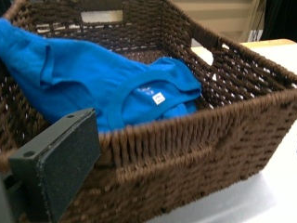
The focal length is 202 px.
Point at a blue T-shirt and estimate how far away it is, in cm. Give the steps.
Location: (86, 84)
Edge pixels: (7, 66), (195, 110)
Size in pixels = √((195 − 7)² + (110 − 66)²) = 193 px
Real size ≈ 22.3 cm
Distance = focal length × real size ÷ size in pixels = 202 × 22.3 ÷ 193 = 23.3 cm
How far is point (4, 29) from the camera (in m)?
0.187
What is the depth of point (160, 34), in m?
0.472
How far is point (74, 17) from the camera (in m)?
0.390
